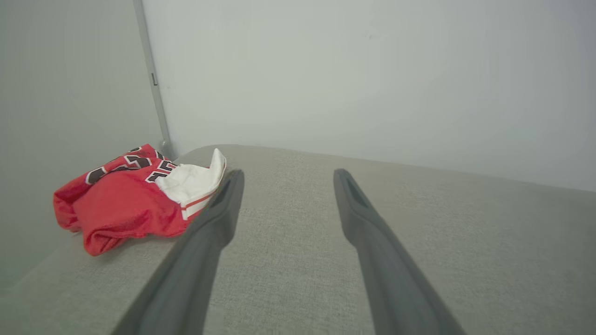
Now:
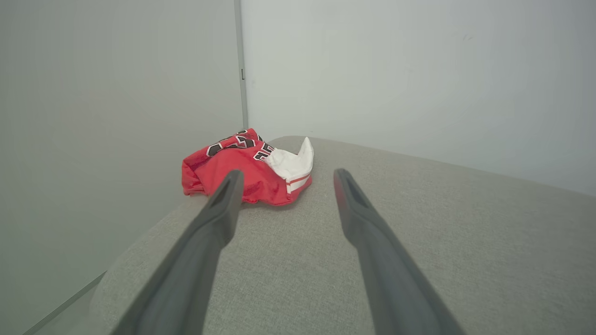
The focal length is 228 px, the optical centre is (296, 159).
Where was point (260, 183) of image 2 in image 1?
[147, 212]
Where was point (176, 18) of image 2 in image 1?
[53, 18]
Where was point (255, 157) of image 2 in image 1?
[148, 179]
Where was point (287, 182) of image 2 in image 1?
[183, 207]
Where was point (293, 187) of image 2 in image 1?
[190, 212]
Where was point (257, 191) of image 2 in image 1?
[145, 222]
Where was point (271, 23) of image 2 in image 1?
[179, 23]
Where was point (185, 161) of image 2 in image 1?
[57, 194]
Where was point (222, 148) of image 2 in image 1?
[107, 172]
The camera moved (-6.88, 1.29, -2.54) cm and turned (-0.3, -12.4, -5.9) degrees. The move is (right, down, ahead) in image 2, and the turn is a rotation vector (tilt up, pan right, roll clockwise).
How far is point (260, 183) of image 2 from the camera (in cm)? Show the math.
Same point in image 1: (147, 212)
Lens distortion: small
Without the rotation = (147, 212) rotated by (0.3, 12.4, 5.9) degrees = (206, 194)
Disparity in x = 206 - 260 = -54 px
Pixels from centre = 206 - 296 = -90 px
Depth = (focal length * move right - pixels from centre * move ahead) / disparity = (228 * (-6.88) - (-90) * (-2.54)) / (-54) = (-1568.64 - 228.6) / (-54) = -1797.24 / (-54) = 33.3 cm
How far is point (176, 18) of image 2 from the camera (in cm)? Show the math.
Same point in image 1: (53, 18)
Lens distortion: too large to triangulate
Depth by eye ≈ 55.5 cm
